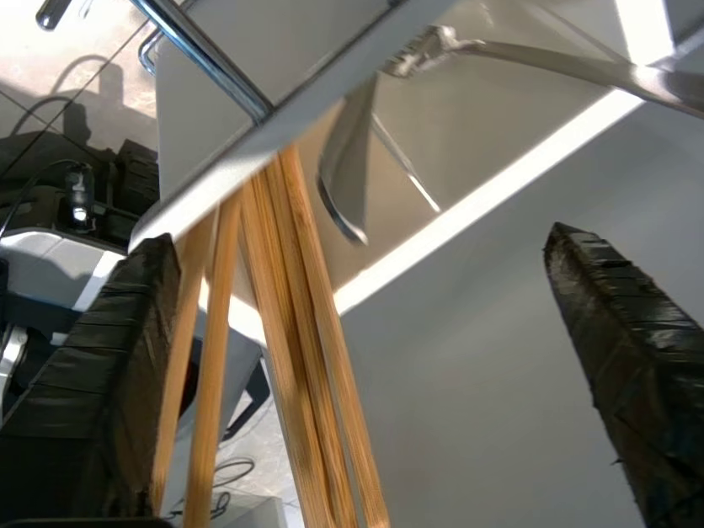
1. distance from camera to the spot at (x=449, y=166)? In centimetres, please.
I'd say 19.9 centimetres.
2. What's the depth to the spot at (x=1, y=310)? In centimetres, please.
55.7 centimetres or so.
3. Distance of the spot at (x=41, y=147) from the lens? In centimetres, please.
I'd estimate 69.2 centimetres.
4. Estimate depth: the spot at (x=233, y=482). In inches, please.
56.8 inches from the camera.
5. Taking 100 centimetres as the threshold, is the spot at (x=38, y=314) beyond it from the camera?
No
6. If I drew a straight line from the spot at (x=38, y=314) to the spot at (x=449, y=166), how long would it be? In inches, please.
About 21.6 inches, straight-line.
